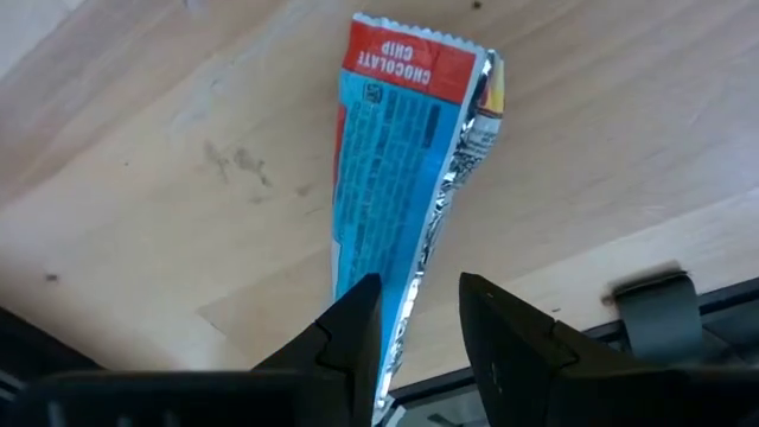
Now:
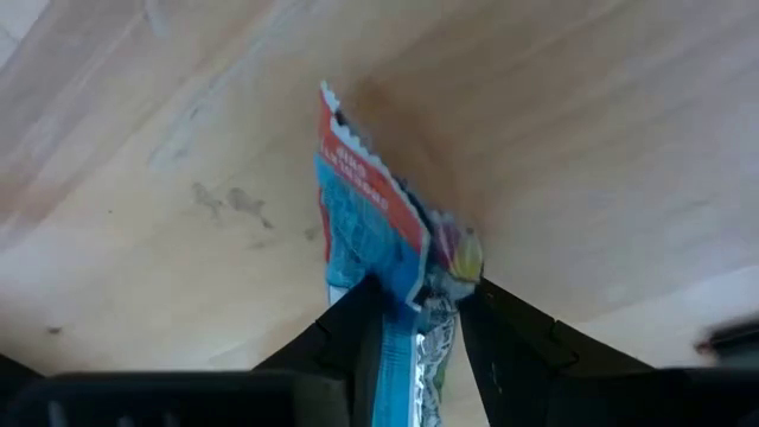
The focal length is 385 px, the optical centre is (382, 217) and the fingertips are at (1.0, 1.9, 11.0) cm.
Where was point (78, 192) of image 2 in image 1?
[96, 149]
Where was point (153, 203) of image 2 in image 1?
[166, 160]
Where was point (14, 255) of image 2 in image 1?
[22, 206]
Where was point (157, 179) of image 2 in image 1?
[172, 138]
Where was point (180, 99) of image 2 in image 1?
[203, 71]
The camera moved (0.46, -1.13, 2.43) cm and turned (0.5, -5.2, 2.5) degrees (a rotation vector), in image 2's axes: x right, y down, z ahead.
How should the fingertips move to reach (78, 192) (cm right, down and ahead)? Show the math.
In image 1: (96, 149)
Lens distortion: small
With the camera's turn undone = (96, 149) rotated by (-0.5, 5.2, -2.5) degrees = (145, 167)
Disparity in x = 145 - 78 = 67 px
Pixels from centre = 145 - 382 = -237 px
Depth = (focal length * move right - pixels from centre * move ahead) / disparity = (385 * 0.46 - (-237) * 2.43) / 67 = (177.1 - (-575.91)) / 67 = 753.01 / 67 = 11.2 cm
Right of the camera ≈ -9.0 cm
Down from the camera ≈ -0.7 cm
Offset = (right, down, depth) - fingertips = (-9.0, -0.7, 11.2) - (1.0, 1.9, 11.0) = (-10.0, -2.6, 0.2) cm
Would closing now pinch that exact spot? no
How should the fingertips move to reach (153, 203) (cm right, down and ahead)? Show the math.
In image 1: (166, 160)
Lens distortion: small
With the camera's turn undone = (166, 160) rotated by (-0.5, 5.2, -2.5) degrees = (208, 174)
Disparity in x = 208 - 153 = 55 px
Pixels from centre = 208 - 382 = -174 px
Depth = (focal length * move right - pixels from centre * move ahead) / disparity = (385 * 0.46 - (-174) * 2.43) / 55 = (177.1 - (-422.82)) / 55 = 599.92 / 55 = 10.9 cm
Right of the camera = (x - centre x) * depth / focal length = (153 - 382) * 10.9 / 385 = -6.5 cm
Down from the camera = (y - centre y) * depth / focal length = (203 - 217) * 10.9 / 385 = -0.4 cm
Offset = (right, down, depth) - fingertips = (-6.5, -0.4, 10.9) - (1.0, 1.9, 11.0) = (-7.5, -2.3, -0.1) cm
Would closing now pinch that exact spot? no
